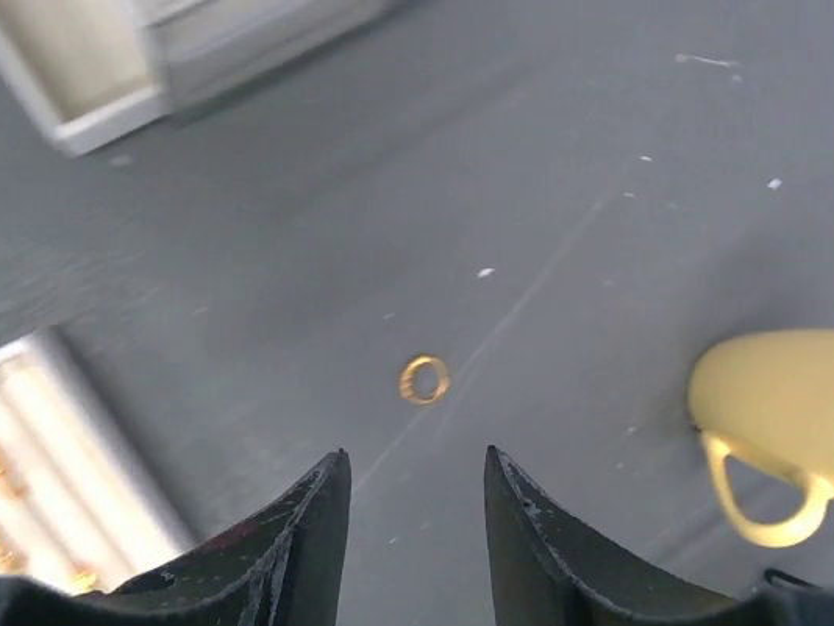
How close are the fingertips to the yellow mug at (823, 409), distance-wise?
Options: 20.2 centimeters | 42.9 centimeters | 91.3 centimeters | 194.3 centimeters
20.2 centimeters
